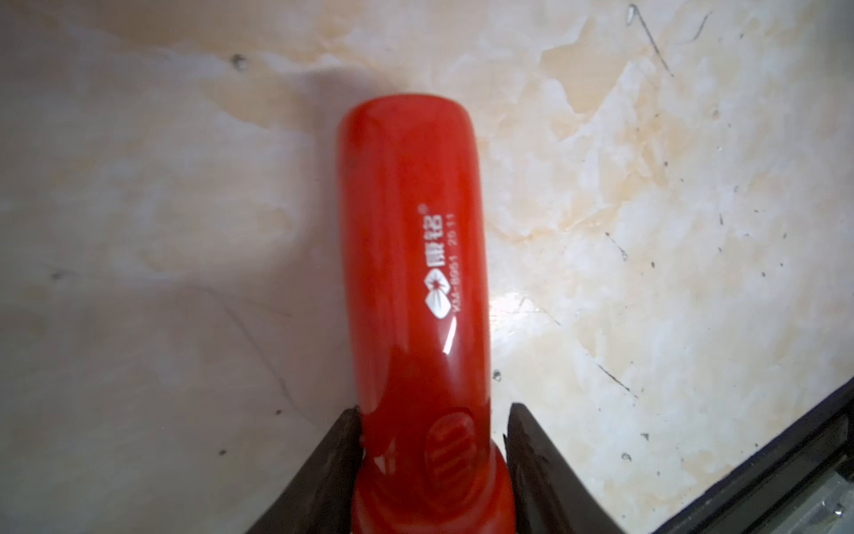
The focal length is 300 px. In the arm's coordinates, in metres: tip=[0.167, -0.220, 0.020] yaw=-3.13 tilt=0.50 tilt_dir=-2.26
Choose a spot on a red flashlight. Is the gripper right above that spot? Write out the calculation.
Red flashlight: pixel (412, 277)
Going straight down, the gripper lands at: (429, 426)
Offset right in the picture ≈ -0.011 m
Offset up in the picture ≈ 0.048 m
Picture right, in the arm's axes = (cos(yaw), sin(yaw)) = (cos(-3.13), sin(-3.13)) = (-1.000, -0.012)
Picture up, in the arm's axes = (-sin(yaw), cos(yaw)) = (0.012, -1.000)
Move = offset right × picture right + offset up × picture up = -0.011 × (-1.000, -0.012) + 0.048 × (0.012, -1.000) = (0.012, -0.048) m
New position = tip + move = (0.167, -0.220) + (0.012, -0.048) = (0.179, -0.268) m
Length of the move = √(0.012² + (-0.048)²) = 0.049 m
Lined up (within 0.02 m)? 0.049 ≥ 0.02, so no
